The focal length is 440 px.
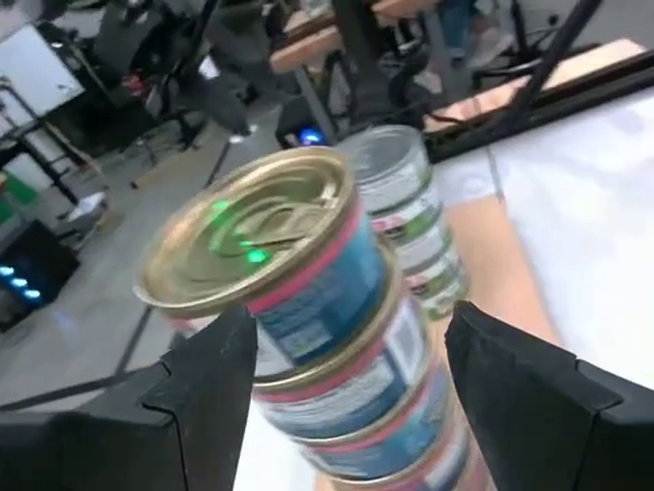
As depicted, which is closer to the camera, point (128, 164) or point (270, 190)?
point (270, 190)

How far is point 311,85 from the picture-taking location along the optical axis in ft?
6.985

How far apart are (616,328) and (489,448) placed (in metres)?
0.382

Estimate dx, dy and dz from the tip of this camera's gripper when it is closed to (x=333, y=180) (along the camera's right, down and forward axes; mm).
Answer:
(-4, -44, 51)

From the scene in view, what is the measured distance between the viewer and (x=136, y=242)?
12.019 ft

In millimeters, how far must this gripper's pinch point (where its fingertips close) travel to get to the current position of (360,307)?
43

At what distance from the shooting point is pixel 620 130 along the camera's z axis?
59.8cm

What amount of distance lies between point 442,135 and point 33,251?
376.2 centimetres

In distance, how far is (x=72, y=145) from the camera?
4821 millimetres

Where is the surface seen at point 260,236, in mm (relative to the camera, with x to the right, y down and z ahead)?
(-24, -3, 161)

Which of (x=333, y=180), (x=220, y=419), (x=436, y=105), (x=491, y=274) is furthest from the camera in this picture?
(x=436, y=105)

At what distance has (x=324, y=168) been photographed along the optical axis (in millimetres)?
167

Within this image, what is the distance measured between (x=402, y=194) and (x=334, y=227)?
0.212 meters

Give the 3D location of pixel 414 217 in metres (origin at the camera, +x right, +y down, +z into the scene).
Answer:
(0.070, -0.022, 0.355)

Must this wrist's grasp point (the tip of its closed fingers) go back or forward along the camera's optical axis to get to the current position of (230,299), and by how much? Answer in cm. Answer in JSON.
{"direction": "forward", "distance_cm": 2.6}

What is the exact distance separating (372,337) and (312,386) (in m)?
0.027

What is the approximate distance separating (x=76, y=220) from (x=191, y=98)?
4704 millimetres

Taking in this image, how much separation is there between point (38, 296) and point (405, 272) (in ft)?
12.889

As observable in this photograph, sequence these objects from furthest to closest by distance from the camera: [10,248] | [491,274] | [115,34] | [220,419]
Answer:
1. [10,248]
2. [491,274]
3. [115,34]
4. [220,419]

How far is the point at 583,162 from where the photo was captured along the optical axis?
57.9cm

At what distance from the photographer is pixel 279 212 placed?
168 millimetres

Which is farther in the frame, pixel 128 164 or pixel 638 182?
pixel 128 164

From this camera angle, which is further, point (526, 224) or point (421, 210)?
point (526, 224)

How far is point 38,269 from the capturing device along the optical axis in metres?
3.476

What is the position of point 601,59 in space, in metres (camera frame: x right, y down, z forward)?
(0.461, -0.313, 0.757)

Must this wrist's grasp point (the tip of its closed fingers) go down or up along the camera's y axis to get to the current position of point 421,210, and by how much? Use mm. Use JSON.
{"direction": "up", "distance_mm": 48}

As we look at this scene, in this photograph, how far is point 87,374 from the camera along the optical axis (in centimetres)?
242.2
